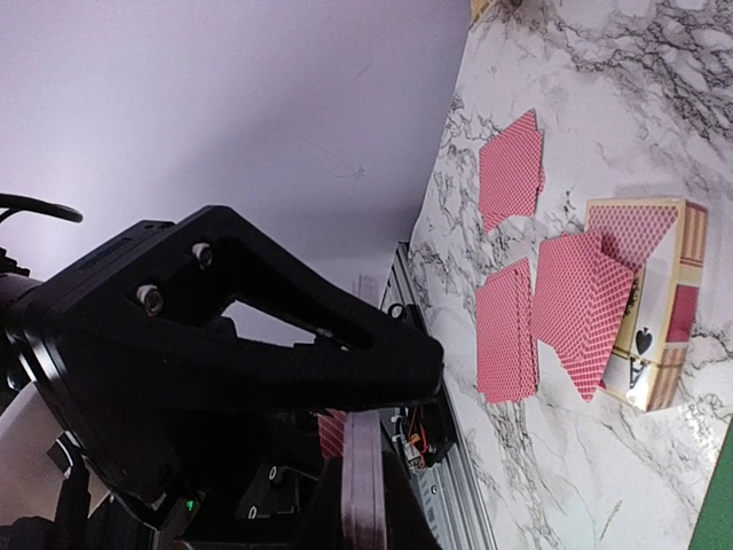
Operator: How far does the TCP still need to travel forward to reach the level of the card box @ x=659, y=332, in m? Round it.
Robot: 0.04 m
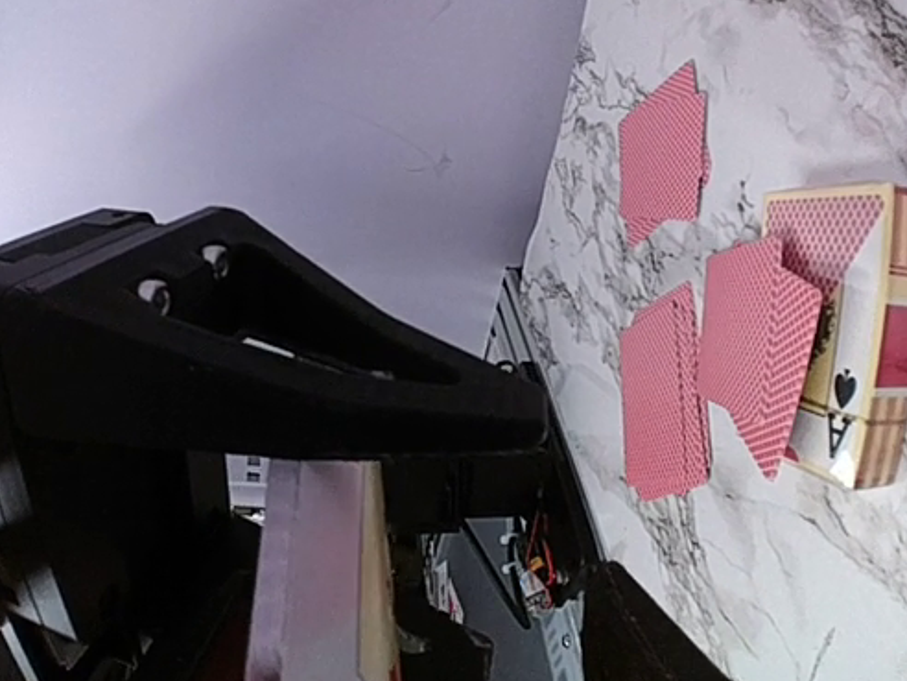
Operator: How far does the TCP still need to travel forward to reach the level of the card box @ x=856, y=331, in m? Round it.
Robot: 0.07 m
